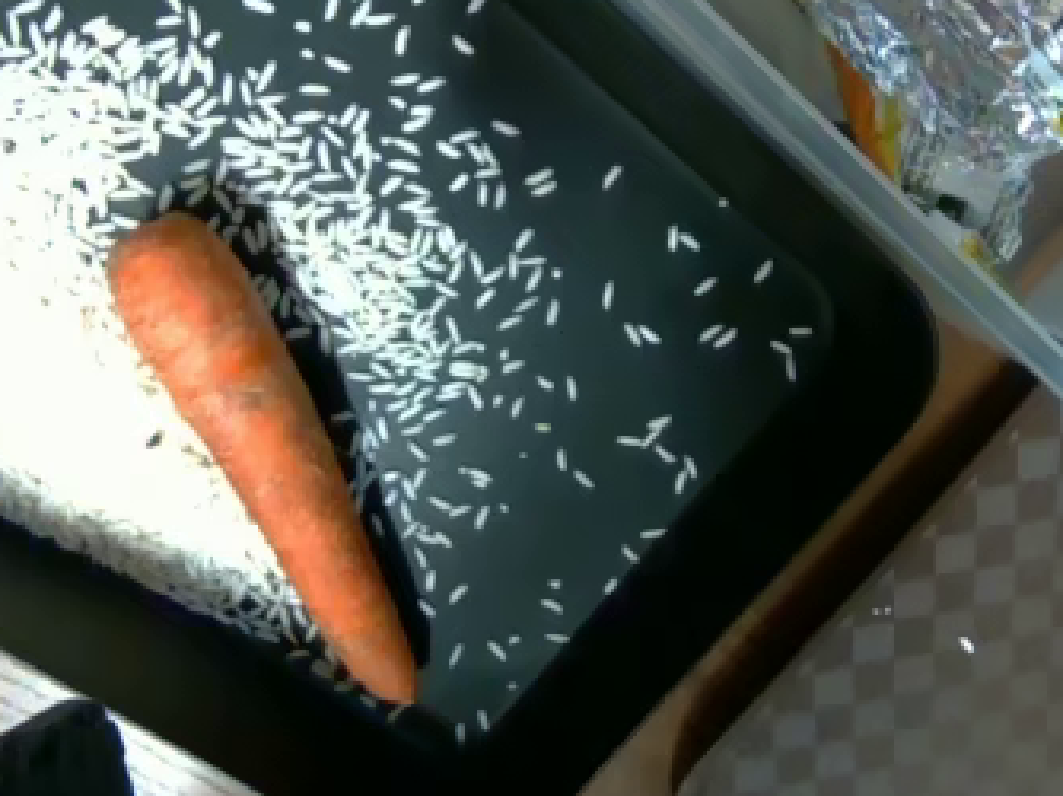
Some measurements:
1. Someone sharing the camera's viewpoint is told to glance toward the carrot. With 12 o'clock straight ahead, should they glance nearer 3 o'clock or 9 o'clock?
9 o'clock
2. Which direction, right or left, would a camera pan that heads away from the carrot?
right
